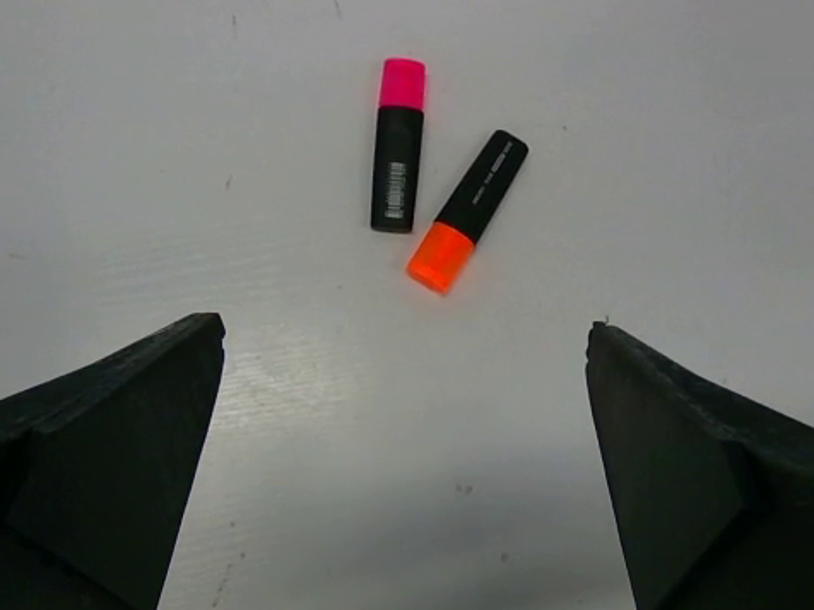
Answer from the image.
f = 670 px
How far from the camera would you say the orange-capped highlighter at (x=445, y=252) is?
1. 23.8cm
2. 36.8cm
2
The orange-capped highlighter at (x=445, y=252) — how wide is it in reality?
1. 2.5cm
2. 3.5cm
1
